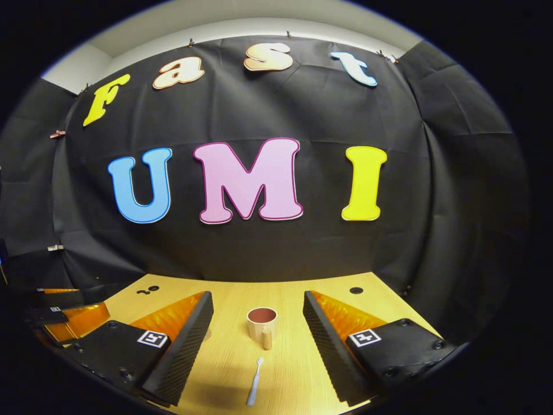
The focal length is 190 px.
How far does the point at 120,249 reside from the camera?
0.61m

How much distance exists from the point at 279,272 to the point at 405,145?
79.9cm

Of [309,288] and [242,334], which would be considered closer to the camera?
[242,334]

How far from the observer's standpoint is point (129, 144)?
50.7 cm

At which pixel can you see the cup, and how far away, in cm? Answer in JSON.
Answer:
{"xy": [262, 323], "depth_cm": 33.6}

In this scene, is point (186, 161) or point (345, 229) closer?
point (186, 161)

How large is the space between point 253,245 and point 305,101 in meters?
0.62

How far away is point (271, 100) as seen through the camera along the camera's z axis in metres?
0.55

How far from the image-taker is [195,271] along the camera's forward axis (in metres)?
0.70

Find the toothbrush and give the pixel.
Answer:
[253, 389]

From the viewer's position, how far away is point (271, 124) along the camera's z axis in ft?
1.86

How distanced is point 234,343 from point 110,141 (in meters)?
0.93

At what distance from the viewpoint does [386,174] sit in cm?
61.8

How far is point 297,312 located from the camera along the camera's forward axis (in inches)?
19.63

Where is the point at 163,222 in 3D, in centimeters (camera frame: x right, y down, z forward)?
(-42.0, 6.1, 59.9)

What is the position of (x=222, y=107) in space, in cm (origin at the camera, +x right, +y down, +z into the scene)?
(-17.5, -39.5, 53.6)

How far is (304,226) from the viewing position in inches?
25.26

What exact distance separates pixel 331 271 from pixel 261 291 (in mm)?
296

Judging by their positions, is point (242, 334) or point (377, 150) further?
point (377, 150)
